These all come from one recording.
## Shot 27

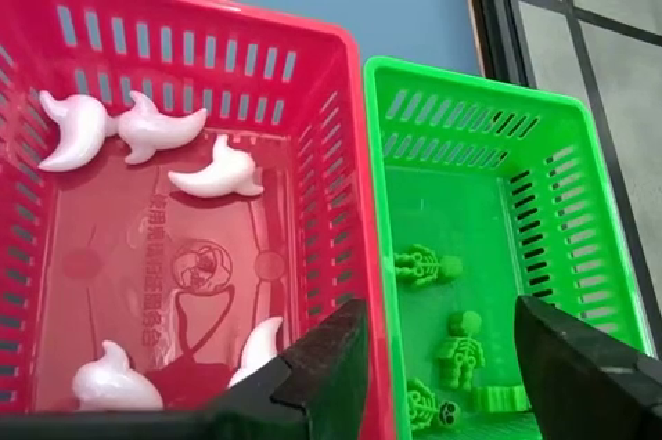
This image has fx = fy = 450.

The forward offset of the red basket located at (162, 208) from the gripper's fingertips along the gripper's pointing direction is 7cm.
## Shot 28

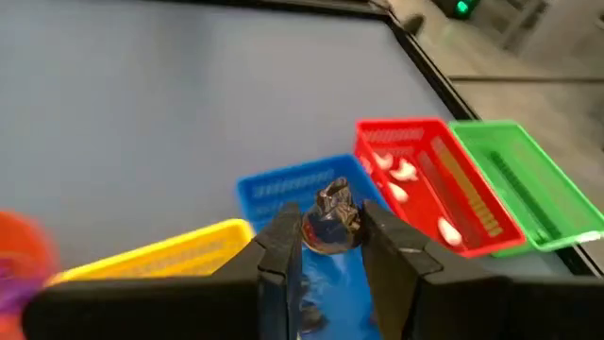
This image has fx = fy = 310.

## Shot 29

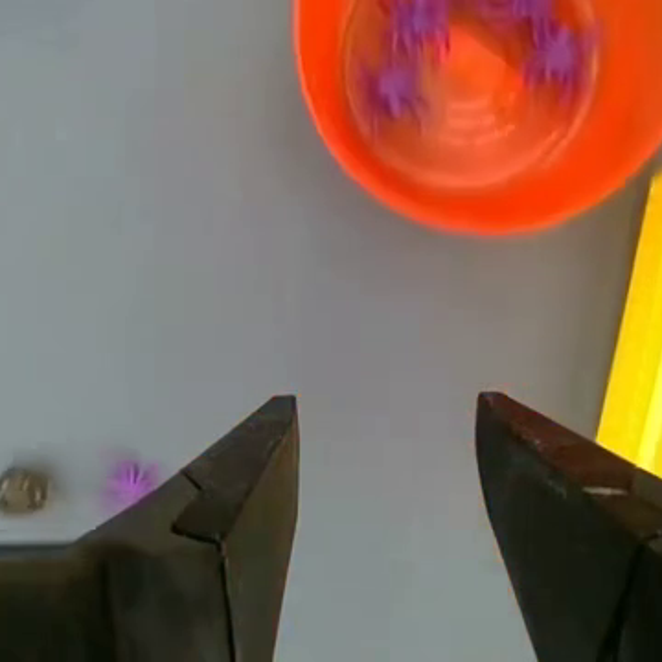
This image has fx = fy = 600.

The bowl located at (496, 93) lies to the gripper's right.
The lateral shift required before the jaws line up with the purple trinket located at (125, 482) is 9cm to the left.
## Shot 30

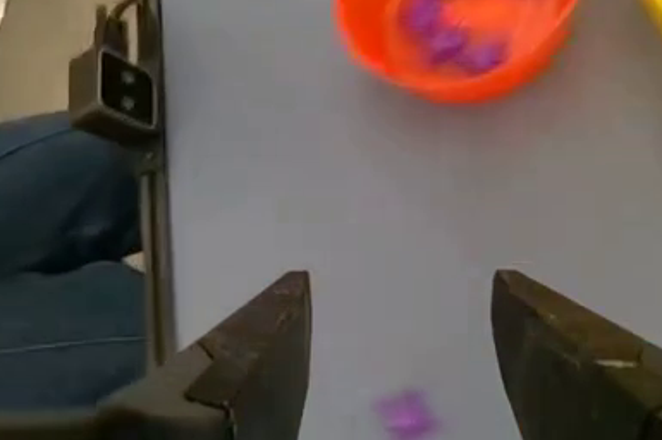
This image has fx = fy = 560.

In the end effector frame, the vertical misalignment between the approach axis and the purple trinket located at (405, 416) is 13cm down.
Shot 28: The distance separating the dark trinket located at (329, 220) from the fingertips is 1cm.
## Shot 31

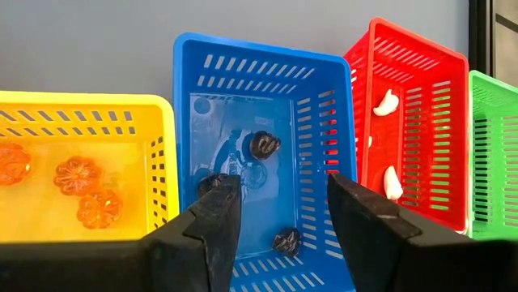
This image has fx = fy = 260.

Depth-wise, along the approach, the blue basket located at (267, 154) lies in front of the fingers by 9cm.
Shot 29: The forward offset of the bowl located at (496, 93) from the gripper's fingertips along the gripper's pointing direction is 14cm.
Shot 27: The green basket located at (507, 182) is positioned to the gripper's right.
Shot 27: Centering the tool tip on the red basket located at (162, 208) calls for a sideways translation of 10cm to the left.
